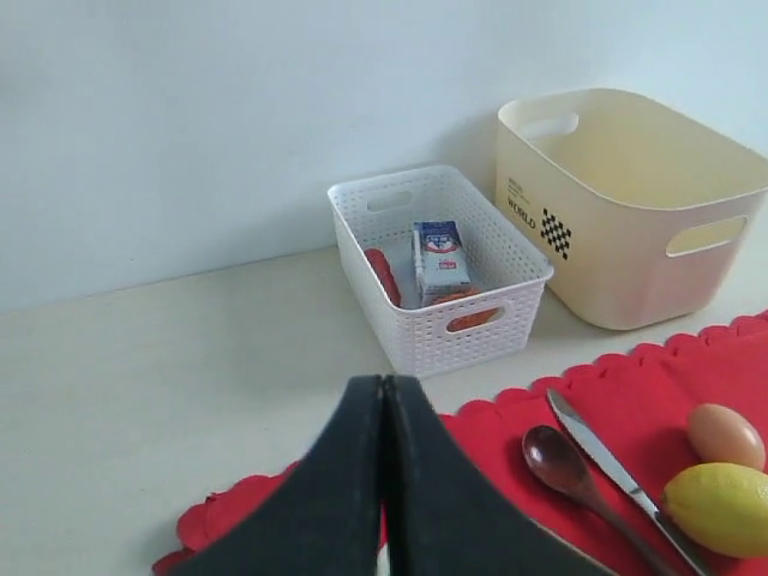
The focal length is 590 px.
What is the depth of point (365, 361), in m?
0.53
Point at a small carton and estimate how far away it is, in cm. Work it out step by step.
Location: (438, 252)
Endpoints: (416, 264), (466, 257)
Size in pixels = sqrt((466 - 416)^2 + (264 - 257)^2) = 50 px
True size: about 5.0 cm
Depth = focal length * true size / size in pixels = 590 * 5.0 / 50 = 59.0 cm
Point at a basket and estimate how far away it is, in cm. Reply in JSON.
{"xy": [377, 210], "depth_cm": 64.0}
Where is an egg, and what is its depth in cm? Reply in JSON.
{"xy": [721, 435], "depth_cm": 41.7}
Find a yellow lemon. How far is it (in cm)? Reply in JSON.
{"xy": [715, 501], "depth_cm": 36.6}
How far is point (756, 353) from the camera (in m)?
0.52
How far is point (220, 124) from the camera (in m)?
0.55
